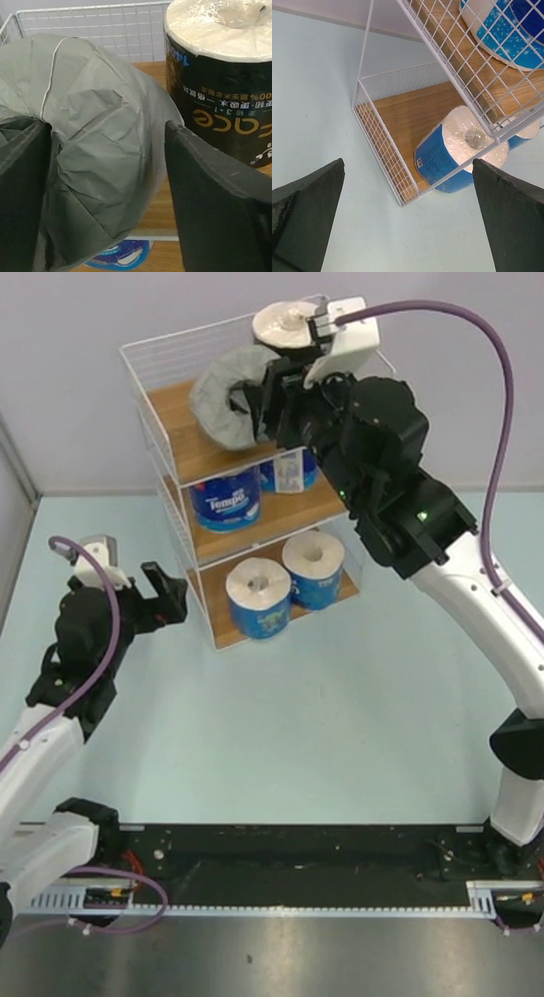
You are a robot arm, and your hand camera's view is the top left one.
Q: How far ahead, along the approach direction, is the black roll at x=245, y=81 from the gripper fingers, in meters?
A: 0.044 meters
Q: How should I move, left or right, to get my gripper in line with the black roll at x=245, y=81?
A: Right
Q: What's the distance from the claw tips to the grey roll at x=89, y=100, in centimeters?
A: 2.1 centimeters
